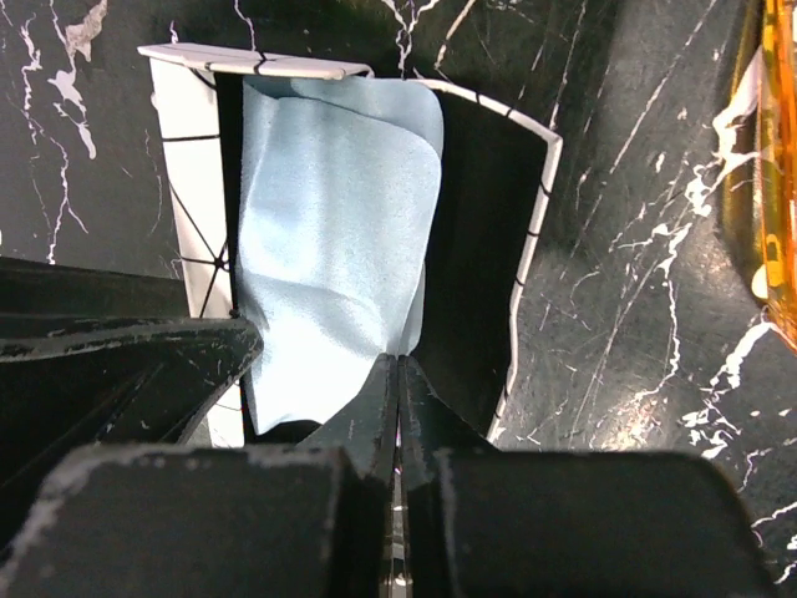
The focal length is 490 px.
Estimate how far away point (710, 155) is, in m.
0.122
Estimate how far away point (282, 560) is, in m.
0.030
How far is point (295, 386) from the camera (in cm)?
16.3
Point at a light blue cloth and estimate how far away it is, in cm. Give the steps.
Position in the image: (341, 167)
Edge pixels: (240, 252), (423, 260)
Apparent size = √((423 − 240)² + (260 − 252)²) = 183 px
Real size ≈ 5.3 cm
Depth = focal length × real size ÷ apparent size = 490 × 5.3 ÷ 183 = 14.2 cm
